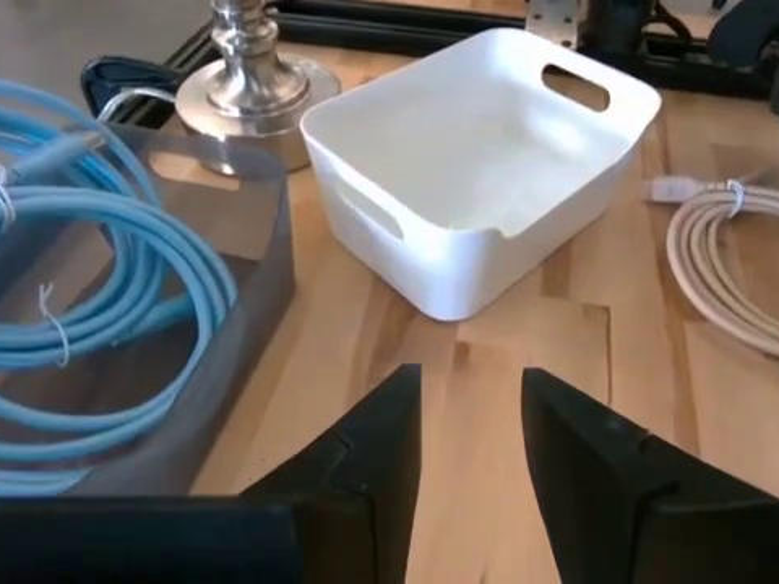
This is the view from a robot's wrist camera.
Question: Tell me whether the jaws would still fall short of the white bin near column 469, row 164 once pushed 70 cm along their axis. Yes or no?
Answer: No

